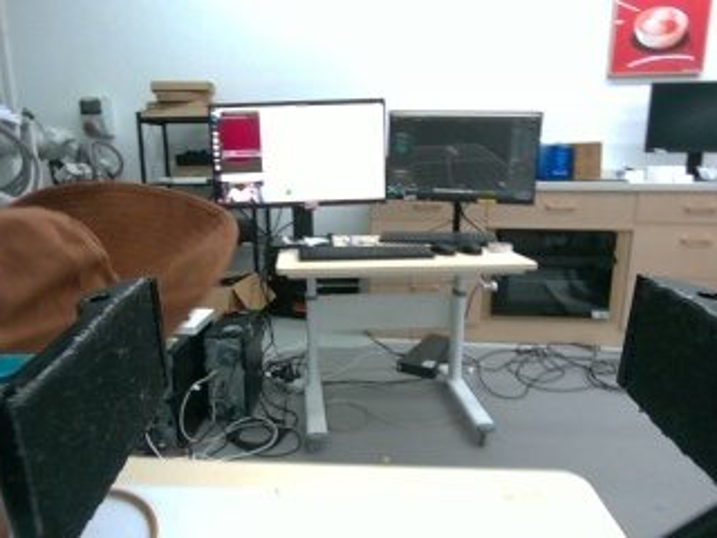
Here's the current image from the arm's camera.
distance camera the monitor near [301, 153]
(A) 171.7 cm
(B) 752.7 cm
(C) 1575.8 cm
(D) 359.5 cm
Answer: A
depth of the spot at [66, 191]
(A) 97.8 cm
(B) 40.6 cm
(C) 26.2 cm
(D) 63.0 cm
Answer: B
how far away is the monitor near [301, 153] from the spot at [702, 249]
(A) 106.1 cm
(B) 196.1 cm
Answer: B
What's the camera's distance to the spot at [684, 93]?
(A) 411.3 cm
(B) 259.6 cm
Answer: B
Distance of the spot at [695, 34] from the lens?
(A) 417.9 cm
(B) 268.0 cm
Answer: B
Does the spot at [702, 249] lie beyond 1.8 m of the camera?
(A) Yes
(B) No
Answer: A
